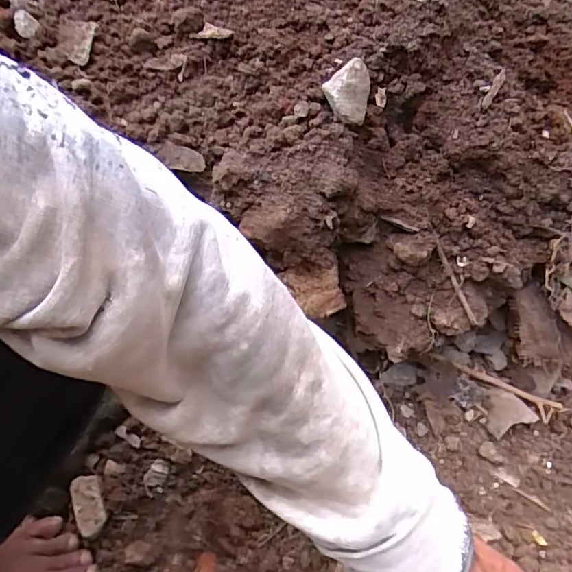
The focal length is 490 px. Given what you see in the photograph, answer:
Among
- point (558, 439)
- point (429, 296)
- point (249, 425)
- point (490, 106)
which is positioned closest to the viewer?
point (249, 425)

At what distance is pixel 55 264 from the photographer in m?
0.227

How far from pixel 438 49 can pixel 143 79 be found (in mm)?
252

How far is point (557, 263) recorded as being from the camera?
436 mm

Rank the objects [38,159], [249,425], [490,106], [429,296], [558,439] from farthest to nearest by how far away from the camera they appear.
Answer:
[558,439] > [429,296] > [490,106] > [249,425] > [38,159]

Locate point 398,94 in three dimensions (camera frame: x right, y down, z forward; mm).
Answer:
(94, -161, 394)

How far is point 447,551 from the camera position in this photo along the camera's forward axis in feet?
1.054

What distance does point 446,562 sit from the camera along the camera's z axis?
1.054ft

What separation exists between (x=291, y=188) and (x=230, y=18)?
173 millimetres

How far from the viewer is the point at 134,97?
1.390ft

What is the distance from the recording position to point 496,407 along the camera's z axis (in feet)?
1.727

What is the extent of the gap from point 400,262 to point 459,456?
23.2cm

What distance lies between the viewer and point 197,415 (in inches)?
12.49

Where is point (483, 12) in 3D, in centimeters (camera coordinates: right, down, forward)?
(17.5, -24.2, 40.1)

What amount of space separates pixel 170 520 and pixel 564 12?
652mm

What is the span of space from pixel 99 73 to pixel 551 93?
15.86 inches

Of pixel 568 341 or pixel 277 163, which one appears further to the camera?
pixel 568 341

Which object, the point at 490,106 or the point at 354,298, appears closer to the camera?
the point at 490,106

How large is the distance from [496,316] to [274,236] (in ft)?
1.005

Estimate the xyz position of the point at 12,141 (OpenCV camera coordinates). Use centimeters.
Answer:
(-11.7, -6.3, 22.1)

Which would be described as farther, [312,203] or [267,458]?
[312,203]

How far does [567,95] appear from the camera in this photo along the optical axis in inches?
16.86

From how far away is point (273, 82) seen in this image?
0.410 metres
